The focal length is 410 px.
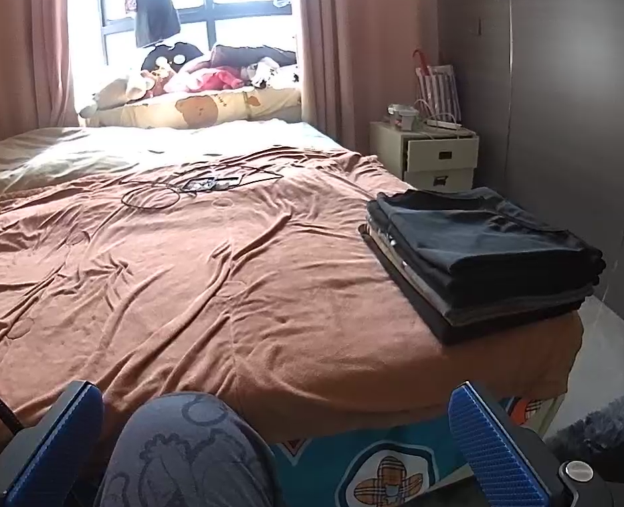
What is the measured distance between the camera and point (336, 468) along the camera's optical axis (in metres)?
0.52

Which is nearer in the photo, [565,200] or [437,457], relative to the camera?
[437,457]

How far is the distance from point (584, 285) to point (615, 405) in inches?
27.01

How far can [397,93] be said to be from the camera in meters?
2.22

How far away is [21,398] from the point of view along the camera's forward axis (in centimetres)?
38.6

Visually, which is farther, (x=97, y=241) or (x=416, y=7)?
(x=416, y=7)

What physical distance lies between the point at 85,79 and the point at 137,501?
78.84 inches

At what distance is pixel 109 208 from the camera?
3.034 feet

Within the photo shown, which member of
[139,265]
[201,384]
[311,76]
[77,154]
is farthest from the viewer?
[311,76]

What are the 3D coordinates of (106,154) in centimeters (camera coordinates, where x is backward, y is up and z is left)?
(-126.2, 33.0, 67.0)

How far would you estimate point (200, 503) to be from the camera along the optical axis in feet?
0.86

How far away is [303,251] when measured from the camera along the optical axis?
0.72m

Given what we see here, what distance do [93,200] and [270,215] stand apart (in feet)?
1.58

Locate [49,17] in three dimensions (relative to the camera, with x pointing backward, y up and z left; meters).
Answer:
(-1.323, 1.004, 1.071)

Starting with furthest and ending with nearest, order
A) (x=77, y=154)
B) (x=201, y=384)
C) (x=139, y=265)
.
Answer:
1. (x=77, y=154)
2. (x=139, y=265)
3. (x=201, y=384)

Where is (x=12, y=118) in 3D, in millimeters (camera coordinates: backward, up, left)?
(-1447, 602, 1286)

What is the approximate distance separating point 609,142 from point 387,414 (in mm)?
1484

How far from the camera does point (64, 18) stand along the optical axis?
4.503 ft

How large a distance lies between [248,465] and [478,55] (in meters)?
2.11

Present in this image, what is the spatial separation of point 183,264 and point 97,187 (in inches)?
23.41

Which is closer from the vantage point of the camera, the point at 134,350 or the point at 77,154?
the point at 134,350

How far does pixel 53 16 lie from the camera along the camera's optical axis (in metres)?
1.33

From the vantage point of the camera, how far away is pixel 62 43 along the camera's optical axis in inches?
55.66
